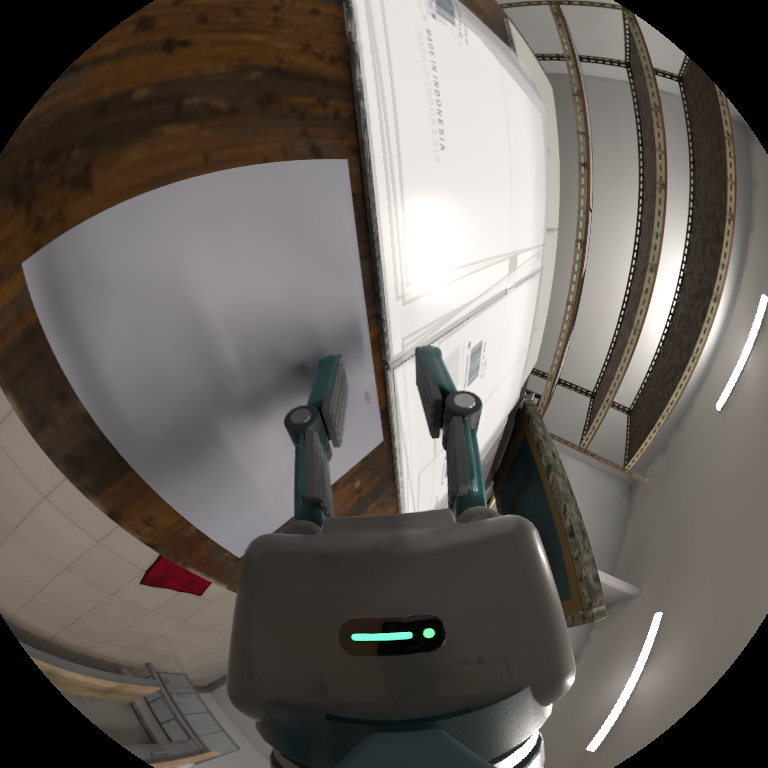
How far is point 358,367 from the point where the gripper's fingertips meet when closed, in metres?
0.043

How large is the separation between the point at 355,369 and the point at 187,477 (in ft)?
0.393

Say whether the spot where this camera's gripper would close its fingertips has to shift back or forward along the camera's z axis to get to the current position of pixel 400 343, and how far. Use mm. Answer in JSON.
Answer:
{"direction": "forward", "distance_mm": 50}

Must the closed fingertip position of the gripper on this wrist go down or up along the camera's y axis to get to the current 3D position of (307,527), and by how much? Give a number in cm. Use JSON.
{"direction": "down", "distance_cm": 3.9}

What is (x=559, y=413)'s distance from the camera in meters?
3.222

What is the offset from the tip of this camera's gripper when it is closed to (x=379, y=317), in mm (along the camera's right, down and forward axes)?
(-2, -43, 33)

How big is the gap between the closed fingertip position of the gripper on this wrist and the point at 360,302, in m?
0.054

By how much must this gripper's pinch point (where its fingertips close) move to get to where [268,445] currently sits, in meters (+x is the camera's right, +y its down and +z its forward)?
(-0.064, 0.035, 0.004)

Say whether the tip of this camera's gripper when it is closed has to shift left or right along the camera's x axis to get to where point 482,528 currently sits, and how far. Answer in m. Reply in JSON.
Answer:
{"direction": "right", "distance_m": 0.023}

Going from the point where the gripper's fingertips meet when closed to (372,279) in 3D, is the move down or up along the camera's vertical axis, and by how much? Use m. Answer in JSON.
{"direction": "up", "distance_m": 0.064}

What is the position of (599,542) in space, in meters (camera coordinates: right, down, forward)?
(2.732, 2.009, 2.215)

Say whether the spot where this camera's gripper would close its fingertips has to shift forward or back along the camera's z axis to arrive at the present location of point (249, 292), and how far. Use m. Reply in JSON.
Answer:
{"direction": "back", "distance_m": 0.033}

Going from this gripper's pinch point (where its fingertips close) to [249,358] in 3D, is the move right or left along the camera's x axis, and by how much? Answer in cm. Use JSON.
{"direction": "left", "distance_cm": 6.2}

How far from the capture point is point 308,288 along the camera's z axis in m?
0.125

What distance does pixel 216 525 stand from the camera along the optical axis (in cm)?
12.6

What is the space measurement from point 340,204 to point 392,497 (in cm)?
29.1

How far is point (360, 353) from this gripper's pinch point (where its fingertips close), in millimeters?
42

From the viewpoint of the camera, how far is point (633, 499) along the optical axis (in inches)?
94.39

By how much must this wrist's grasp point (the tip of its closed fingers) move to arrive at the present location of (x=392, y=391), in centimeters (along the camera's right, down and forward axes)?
(0.8, 0.5, 6.7)

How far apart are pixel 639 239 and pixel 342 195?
1.901 meters
